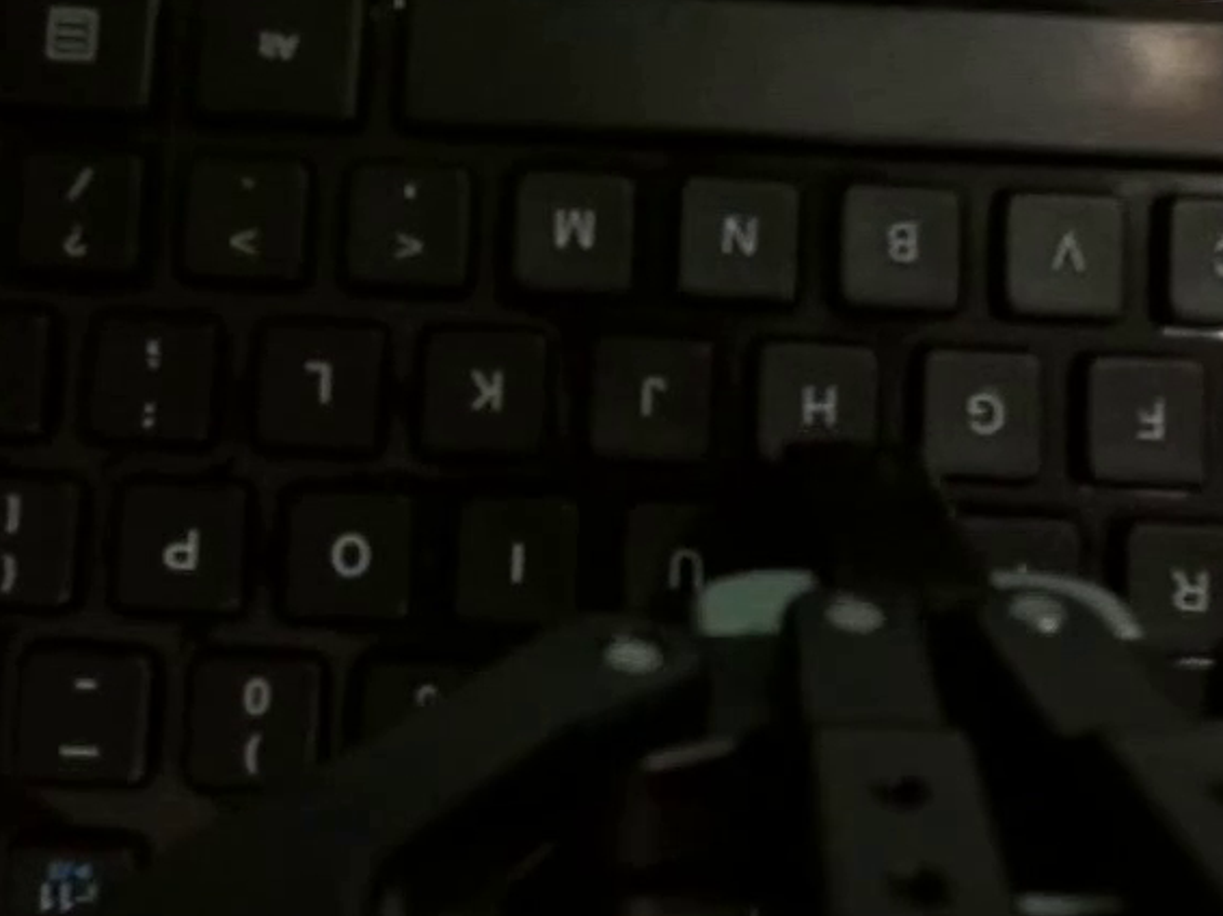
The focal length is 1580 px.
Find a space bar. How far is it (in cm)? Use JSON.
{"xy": [528, 57], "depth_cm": 18.3}
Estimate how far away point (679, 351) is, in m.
0.179
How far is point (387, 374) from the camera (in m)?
0.180
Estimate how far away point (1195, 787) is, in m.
0.098
